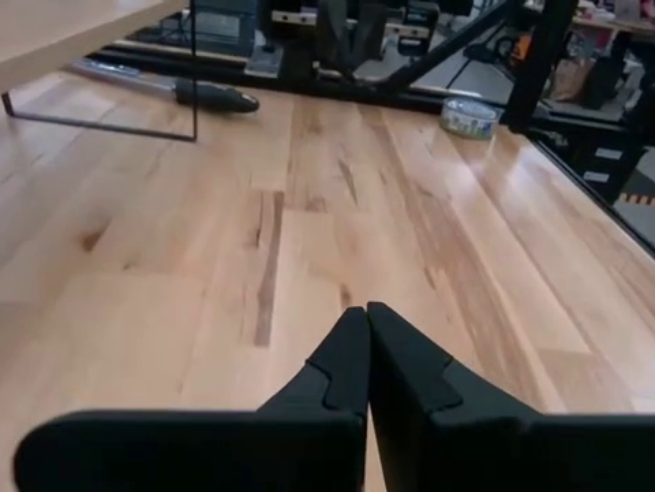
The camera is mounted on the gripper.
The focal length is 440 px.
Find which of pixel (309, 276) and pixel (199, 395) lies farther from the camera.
pixel (309, 276)

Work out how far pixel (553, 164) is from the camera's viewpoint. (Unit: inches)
roughly 23.7 inches

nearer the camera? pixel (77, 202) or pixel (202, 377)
pixel (202, 377)

